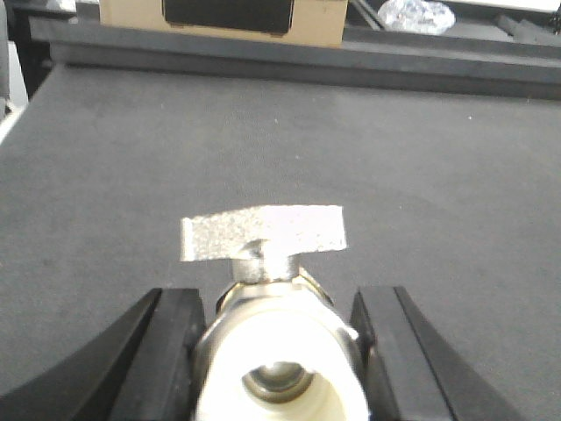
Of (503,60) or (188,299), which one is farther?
(503,60)

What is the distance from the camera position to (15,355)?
37.0cm

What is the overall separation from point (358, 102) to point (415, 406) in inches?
33.33

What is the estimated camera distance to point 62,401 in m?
0.071

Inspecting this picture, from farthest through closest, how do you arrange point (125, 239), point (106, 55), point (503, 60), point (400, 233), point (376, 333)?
point (503, 60), point (106, 55), point (400, 233), point (125, 239), point (376, 333)

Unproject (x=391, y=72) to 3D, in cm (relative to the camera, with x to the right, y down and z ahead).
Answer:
(26.2, -25.8, 94.2)

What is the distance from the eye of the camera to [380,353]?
8.9 centimetres

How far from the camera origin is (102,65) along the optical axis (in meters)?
0.868

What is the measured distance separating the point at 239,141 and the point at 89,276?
337 mm

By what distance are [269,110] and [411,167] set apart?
0.273m

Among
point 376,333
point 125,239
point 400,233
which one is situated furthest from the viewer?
point 400,233

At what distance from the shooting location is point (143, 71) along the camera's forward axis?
88.3 centimetres

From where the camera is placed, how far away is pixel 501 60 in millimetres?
973

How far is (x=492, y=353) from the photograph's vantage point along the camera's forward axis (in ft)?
1.380

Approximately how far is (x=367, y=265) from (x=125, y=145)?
1.304 ft

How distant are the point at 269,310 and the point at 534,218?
642 mm

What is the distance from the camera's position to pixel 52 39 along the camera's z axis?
2.680ft

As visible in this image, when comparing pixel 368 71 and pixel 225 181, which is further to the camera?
pixel 368 71

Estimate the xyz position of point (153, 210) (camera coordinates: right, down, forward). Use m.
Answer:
(-0.145, 0.023, 0.542)

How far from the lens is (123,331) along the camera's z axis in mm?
96

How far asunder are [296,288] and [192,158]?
0.559 m

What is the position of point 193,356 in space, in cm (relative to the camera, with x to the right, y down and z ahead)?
(-1.8, 3.8, 10.1)

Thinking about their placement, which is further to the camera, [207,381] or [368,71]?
[368,71]
